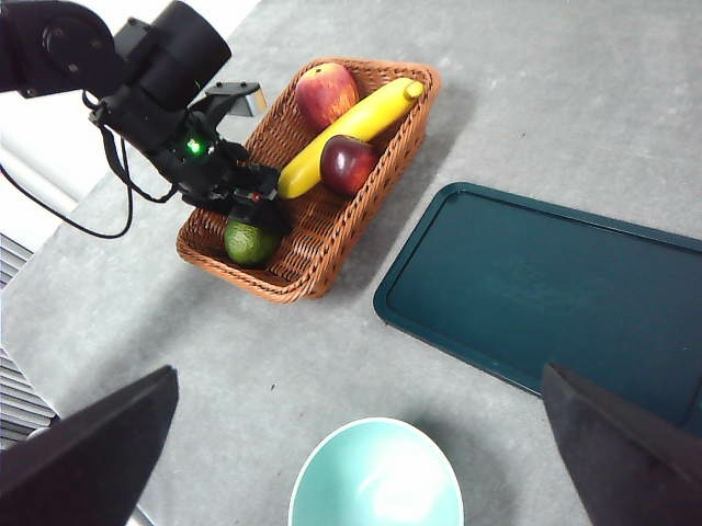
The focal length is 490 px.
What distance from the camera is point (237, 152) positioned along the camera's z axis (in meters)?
0.484

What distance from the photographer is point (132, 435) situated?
10.2 centimetres

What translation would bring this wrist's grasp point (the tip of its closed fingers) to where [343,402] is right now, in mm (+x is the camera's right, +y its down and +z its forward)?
(-15, 93, 306)

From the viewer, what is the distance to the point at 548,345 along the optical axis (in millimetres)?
385

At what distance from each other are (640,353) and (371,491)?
0.733 ft

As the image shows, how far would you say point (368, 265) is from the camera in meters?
0.492

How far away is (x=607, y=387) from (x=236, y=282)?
0.320 meters

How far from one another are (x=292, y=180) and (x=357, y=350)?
19.7cm

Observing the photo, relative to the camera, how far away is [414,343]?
0.432 metres

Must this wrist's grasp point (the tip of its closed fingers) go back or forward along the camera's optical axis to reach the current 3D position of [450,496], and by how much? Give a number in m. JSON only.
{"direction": "forward", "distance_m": 0.215}

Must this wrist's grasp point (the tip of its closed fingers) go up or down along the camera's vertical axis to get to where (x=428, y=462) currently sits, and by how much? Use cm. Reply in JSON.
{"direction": "down", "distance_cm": 12.0}

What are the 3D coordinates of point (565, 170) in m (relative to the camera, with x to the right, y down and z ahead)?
(0.192, -0.085, 0.463)

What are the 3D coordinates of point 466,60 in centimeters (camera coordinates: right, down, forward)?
(12.7, -23.9, 59.0)

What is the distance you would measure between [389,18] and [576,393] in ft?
2.285

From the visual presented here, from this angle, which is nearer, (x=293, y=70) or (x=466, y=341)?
(x=466, y=341)

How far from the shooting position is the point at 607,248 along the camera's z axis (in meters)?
0.406

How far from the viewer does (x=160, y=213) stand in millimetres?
666

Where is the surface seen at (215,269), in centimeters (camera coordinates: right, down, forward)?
(-14.0, 0.7, 48.2)

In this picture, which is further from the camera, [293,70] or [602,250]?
[293,70]

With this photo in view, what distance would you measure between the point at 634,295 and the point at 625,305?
0.010 meters

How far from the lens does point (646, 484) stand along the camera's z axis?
84 mm

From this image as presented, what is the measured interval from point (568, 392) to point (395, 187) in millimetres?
437

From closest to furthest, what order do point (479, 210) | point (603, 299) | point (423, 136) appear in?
point (603, 299)
point (479, 210)
point (423, 136)

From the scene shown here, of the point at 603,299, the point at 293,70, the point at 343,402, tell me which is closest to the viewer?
the point at 603,299

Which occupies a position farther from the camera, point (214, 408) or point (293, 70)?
point (293, 70)

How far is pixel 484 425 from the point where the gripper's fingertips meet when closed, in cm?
28.7

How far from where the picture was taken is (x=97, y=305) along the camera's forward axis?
61.9 centimetres
